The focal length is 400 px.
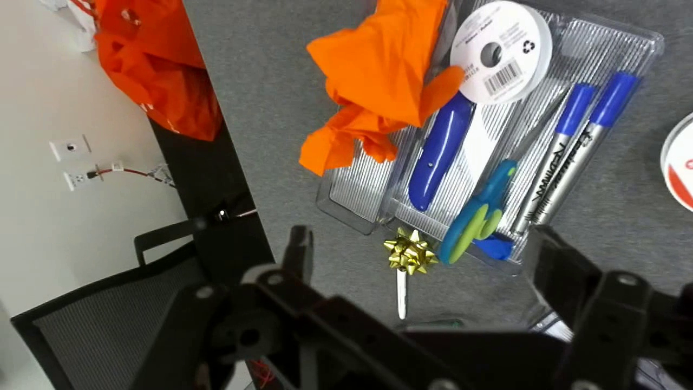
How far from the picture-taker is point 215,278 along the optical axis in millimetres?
1283

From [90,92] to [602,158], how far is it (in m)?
1.660

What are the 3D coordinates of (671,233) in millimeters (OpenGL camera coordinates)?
(307, -35, -379)

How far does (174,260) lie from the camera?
3.890ft

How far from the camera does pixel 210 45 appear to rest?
1.901ft

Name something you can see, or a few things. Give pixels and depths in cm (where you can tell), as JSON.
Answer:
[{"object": "gold bow", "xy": [409, 252], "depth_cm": 49.9}, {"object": "clear case", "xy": [601, 46]}]

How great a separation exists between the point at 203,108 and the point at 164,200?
46.9 centimetres

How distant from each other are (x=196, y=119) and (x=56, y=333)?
80.9cm

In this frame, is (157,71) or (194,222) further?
(157,71)

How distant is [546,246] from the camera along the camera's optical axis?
144 millimetres

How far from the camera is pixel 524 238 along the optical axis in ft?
1.398

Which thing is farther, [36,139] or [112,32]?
[36,139]

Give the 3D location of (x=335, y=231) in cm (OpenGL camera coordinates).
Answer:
(-1.9, -5.0, -57.3)

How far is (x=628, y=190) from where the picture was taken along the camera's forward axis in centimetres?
38.5

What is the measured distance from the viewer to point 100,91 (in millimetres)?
1506

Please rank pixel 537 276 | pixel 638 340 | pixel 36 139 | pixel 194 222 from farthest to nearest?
pixel 36 139, pixel 194 222, pixel 537 276, pixel 638 340

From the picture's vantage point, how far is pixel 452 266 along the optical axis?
0.491m

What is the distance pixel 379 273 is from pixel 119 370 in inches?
35.90
